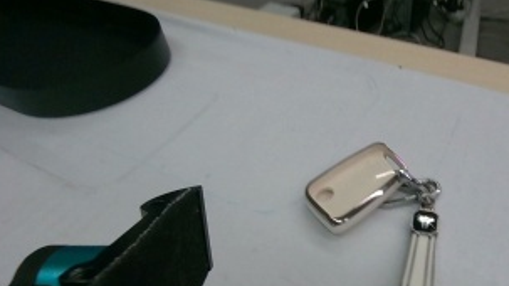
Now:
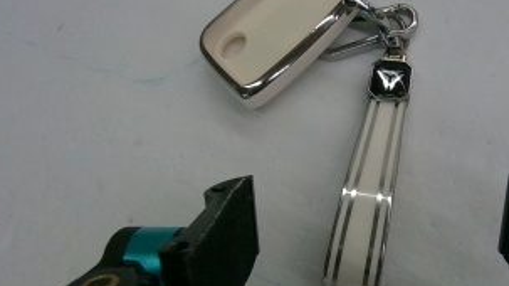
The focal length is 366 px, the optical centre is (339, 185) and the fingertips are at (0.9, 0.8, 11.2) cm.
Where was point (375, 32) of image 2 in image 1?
[414, 194]
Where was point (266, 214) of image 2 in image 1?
out of view
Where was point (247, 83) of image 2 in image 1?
[336, 217]
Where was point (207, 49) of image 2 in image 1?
[310, 195]
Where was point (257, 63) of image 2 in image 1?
[341, 205]
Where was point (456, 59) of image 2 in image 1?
[465, 214]
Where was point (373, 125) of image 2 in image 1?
[416, 249]
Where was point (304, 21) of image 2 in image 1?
[372, 183]
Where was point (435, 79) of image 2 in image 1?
[453, 225]
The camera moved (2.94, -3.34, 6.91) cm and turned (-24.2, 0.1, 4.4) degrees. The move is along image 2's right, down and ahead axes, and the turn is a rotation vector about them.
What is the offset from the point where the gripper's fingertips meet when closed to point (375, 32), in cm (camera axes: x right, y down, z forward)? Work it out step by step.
Match in image 1: (414, 194)
Lens distortion: small
Without the rotation = (414, 194) rotated by (24.2, -0.1, -4.4) degrees = (414, 25)
Shift in x = 414 - 375 = 39 px
Pixels from centre = 414 - 339 = 75 px
Depth = (focal length * move right - pixels from centre * move ahead) / shift = (366 * 2.94 - 75 * 6.91) / 39 = (1076.04 - 518.25) / 39 = 557.79 / 39 = 14.3 cm
Right of the camera = (x - centre x) * depth / focal length = (375 - 339) * 14.3 / 366 = 1.4 cm
Down from the camera = (y - centre y) * depth / focal length = (32 - 185) * 14.3 / 366 = -6.0 cm
From the fingertips = (right, down, depth) - fingertips = (1.4, -6.0, 14.3) - (0.9, 0.8, 11.2) = (0.5, -6.8, 3.1) cm
Between the fingers? no
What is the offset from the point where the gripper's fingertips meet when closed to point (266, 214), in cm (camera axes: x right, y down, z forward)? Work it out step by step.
Match in image 1: out of view, so can't triangulate
Depth: about 13.4 cm
Right of the camera = (x - centre x) * depth / focal length = (266 - 339) * 13.4 / 366 = -2.7 cm
Down from the camera = (y - centre y) * depth / focal length = (214 - 185) * 13.4 / 366 = 1.1 cm
From the fingertips = (right, down, depth) - fingertips = (-2.7, 1.1, 13.4) - (0.9, 0.8, 11.2) = (-3.6, 0.3, 2.2) cm
Between the fingers? no
